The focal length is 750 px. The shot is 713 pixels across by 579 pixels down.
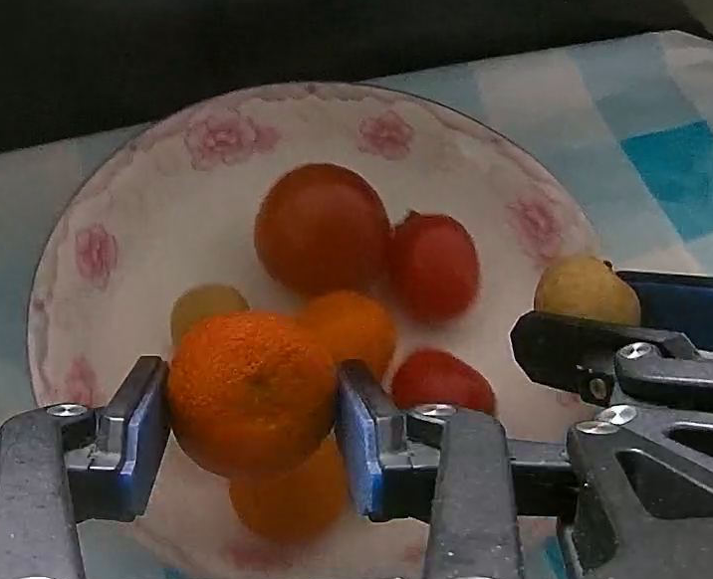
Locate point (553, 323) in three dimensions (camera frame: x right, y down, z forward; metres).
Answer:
(0.047, 0.009, 0.175)

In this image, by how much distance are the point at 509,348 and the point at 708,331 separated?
83 millimetres

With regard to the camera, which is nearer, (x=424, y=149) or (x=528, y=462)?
(x=528, y=462)

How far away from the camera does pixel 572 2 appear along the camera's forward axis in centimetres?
30.5

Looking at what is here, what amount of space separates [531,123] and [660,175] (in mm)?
62

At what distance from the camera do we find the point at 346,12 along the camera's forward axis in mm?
266

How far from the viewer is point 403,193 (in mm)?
268

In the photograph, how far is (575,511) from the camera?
3.97 inches

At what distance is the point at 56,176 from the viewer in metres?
0.264

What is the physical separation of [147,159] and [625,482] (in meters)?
0.199

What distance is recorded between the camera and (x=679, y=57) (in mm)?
342

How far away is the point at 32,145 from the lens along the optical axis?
0.876 ft

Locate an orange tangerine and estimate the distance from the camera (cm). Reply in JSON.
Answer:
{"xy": [252, 392], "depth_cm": 13.1}

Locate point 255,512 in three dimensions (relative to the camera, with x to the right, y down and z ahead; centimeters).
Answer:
(-2.5, 5.9, 18.8)

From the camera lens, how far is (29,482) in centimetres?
8.3

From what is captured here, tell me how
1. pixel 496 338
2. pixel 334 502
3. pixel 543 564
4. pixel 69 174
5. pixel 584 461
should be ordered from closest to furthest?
pixel 584 461 < pixel 334 502 < pixel 543 564 < pixel 496 338 < pixel 69 174

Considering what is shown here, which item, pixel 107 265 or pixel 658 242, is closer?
pixel 107 265

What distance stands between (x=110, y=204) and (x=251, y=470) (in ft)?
0.431
